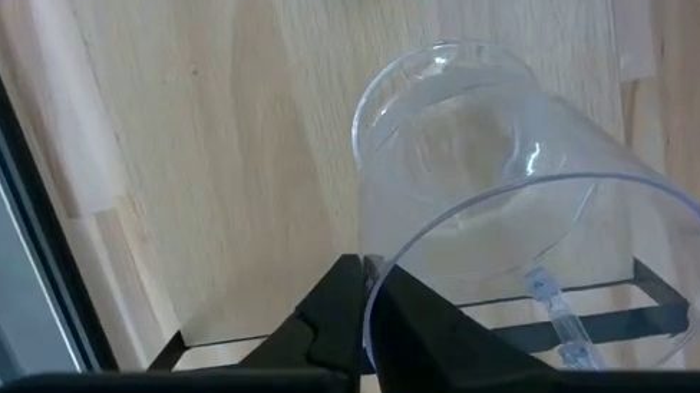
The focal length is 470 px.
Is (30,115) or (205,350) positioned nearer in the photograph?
(205,350)

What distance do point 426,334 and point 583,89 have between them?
15.8 centimetres

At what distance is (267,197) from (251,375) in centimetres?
18.4

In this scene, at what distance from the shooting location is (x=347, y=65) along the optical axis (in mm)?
194

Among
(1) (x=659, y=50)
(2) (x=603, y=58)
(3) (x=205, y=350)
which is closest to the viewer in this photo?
(2) (x=603, y=58)

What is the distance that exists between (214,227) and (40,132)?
0.255m

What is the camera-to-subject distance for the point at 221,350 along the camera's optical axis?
0.784 ft

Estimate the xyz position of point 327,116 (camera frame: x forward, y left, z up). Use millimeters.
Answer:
(201, 10, 35)

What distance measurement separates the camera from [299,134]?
0.672 ft

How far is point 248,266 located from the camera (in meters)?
0.227

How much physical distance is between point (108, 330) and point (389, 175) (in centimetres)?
35.5

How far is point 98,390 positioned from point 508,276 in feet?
0.673

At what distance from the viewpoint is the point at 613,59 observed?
0.606 feet

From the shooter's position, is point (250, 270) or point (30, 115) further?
point (30, 115)

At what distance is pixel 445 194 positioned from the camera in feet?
0.656

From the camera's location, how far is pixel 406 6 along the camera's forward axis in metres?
0.185

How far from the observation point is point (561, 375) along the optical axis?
3.6 centimetres

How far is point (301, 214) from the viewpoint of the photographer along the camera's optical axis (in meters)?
0.216

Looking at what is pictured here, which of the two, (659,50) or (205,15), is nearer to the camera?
(205,15)

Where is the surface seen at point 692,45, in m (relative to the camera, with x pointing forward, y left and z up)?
(0.317, -0.225, 0.100)

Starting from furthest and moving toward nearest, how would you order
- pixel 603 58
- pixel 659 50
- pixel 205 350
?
pixel 659 50 > pixel 205 350 > pixel 603 58

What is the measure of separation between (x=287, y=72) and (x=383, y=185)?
64 mm

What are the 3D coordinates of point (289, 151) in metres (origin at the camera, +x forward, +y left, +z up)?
(0.208, 0.028, 0.020)
